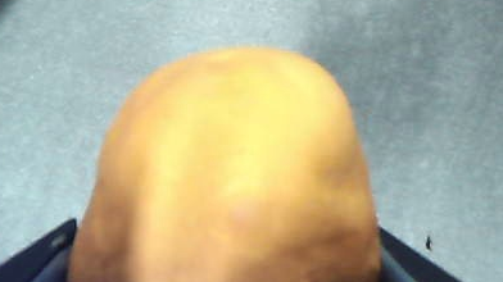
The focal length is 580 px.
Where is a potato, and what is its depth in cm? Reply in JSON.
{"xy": [229, 200], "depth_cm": 8.7}
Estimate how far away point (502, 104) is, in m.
0.25
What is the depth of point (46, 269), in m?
0.10
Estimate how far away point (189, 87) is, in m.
0.10
